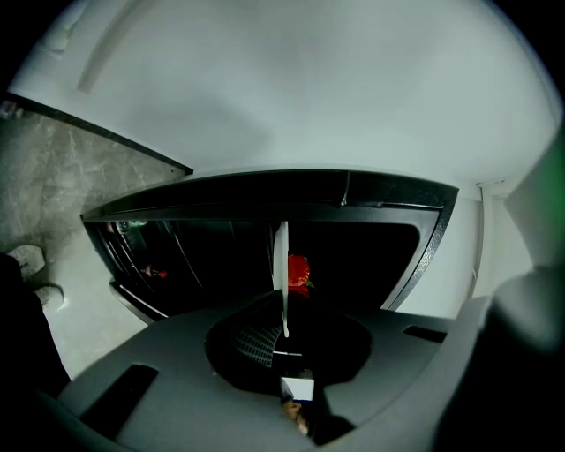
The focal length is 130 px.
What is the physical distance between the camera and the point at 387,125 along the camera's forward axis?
1.302 ft

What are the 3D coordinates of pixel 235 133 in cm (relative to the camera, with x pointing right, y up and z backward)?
(-22.3, 42.6, -52.6)

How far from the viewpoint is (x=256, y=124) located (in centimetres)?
48.7

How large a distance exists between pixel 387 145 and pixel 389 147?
0.099 ft

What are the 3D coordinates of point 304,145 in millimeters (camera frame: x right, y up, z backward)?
(105, 410, -614)

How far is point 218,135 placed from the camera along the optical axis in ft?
1.727

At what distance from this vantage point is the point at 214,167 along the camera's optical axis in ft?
2.404

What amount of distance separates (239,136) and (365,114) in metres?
0.549

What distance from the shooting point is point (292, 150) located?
66.0 cm

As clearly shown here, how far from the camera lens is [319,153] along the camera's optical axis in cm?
66.7

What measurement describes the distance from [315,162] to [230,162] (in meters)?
0.514

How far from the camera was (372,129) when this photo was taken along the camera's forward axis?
1.448ft

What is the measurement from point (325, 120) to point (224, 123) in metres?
0.422

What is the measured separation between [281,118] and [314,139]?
196 millimetres

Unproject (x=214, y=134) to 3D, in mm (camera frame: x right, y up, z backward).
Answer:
(-329, 433, -519)

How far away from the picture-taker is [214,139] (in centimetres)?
54.7

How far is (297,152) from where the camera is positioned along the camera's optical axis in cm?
66.8
